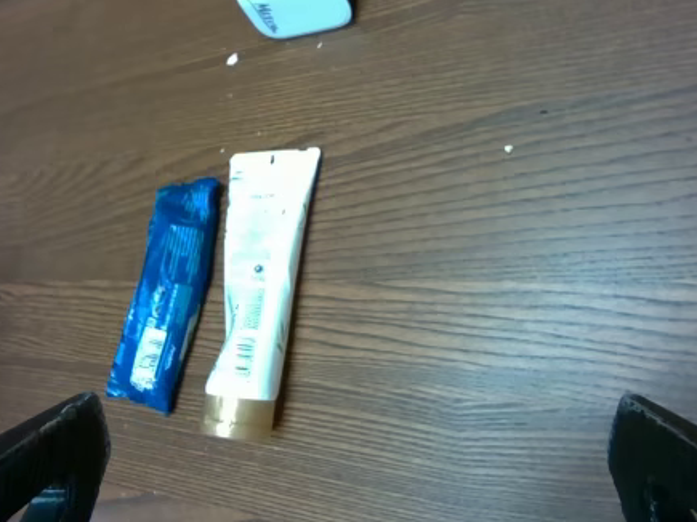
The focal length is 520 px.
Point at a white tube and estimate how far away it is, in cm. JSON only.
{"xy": [273, 176], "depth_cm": 40.2}
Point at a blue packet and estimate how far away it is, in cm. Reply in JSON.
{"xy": [165, 303], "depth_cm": 39.2}
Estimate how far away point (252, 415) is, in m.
0.332
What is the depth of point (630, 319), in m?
0.292
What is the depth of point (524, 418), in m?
0.301
